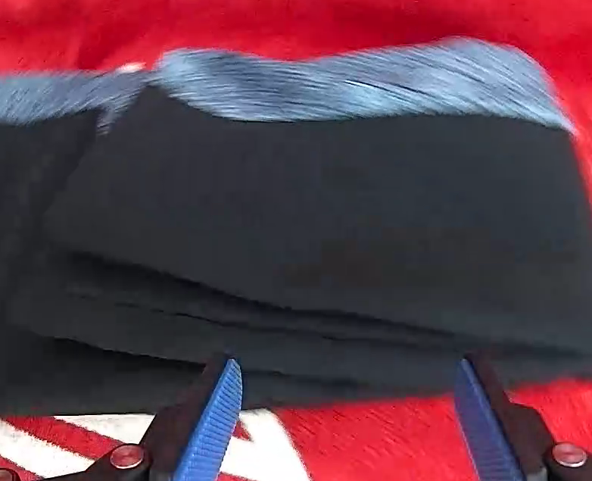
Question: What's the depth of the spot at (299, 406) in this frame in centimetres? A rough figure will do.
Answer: 18 centimetres

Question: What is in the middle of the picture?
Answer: It is a piece of folded black fabric.

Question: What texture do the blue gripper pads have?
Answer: The blue pads have fine ridges.

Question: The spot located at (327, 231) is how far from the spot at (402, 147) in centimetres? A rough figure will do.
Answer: 5 centimetres

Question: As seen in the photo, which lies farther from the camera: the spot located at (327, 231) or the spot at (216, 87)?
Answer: The spot at (216, 87)

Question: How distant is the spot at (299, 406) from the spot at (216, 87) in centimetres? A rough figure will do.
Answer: 15 centimetres

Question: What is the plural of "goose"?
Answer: Geese

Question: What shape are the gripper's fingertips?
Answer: They are narrow and taper towards the tip.

